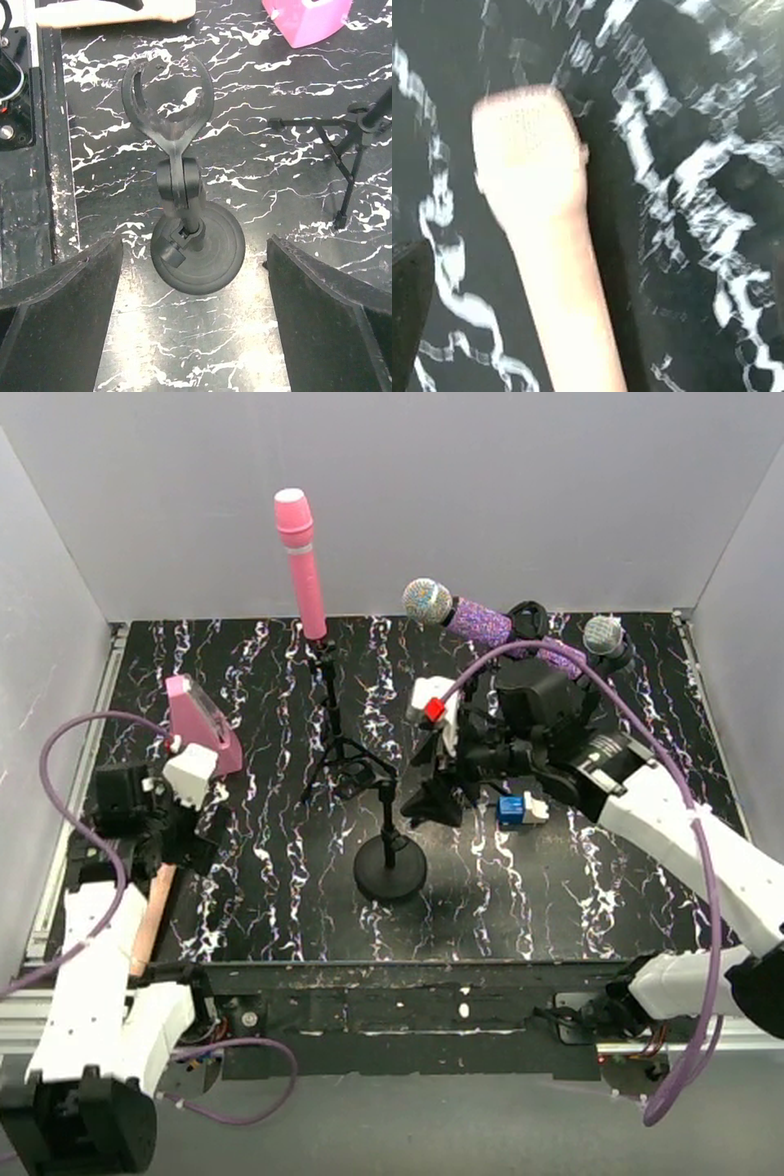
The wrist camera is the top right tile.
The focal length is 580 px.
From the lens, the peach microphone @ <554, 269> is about twenty-five centimetres away.
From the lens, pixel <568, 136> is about twenty-five centimetres away.
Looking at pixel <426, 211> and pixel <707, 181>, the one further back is pixel <426, 211>.
